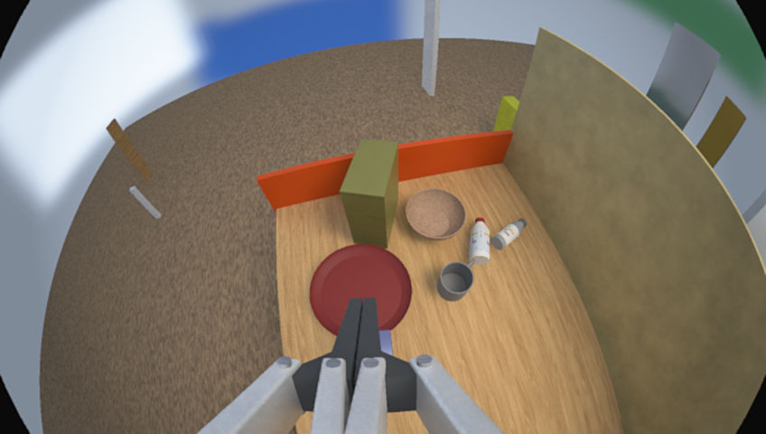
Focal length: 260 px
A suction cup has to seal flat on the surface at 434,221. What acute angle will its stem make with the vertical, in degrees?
0
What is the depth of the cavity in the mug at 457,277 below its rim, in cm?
7
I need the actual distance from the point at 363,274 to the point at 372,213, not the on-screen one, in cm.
18
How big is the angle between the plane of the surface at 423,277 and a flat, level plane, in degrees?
0
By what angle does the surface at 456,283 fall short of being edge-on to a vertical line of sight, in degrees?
90
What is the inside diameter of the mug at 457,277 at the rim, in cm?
8
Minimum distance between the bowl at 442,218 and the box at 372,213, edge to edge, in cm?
3
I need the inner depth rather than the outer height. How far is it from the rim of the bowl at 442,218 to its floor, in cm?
6
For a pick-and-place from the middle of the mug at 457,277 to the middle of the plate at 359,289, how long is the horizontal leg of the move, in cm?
24
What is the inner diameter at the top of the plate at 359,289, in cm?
26
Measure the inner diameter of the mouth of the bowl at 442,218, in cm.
17
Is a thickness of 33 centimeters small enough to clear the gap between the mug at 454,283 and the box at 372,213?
no
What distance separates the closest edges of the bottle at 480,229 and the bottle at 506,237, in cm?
1
